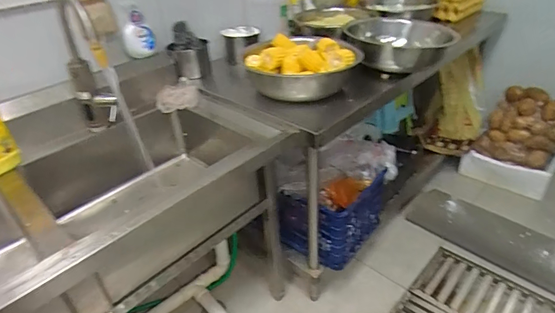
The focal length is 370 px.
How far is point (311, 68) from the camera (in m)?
1.070
